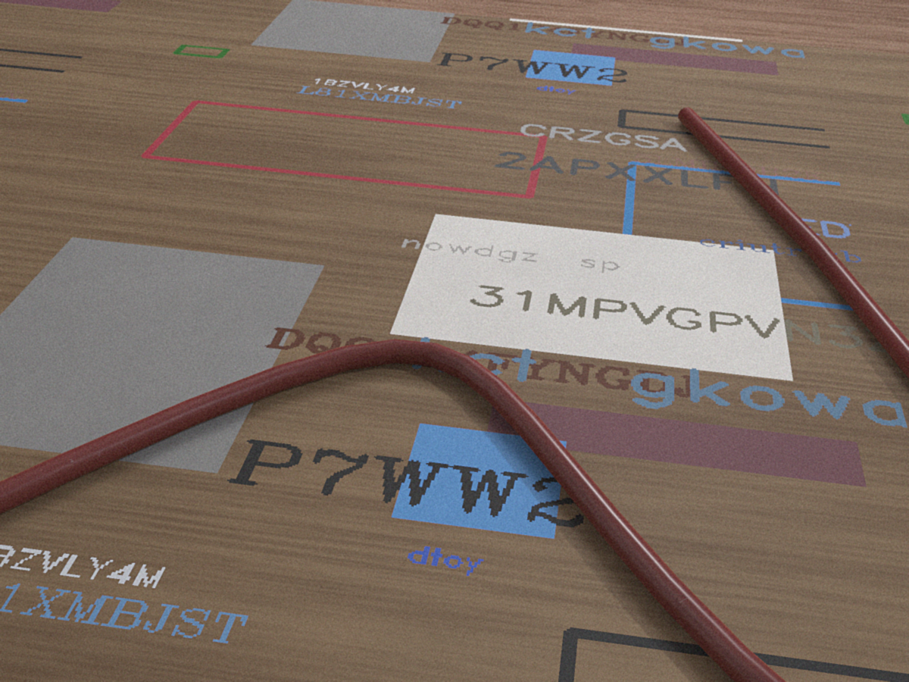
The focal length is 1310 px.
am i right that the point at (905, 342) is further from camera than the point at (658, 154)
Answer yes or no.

No.

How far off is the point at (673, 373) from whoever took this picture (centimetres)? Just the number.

35.8

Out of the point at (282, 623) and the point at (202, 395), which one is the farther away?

point at (202, 395)

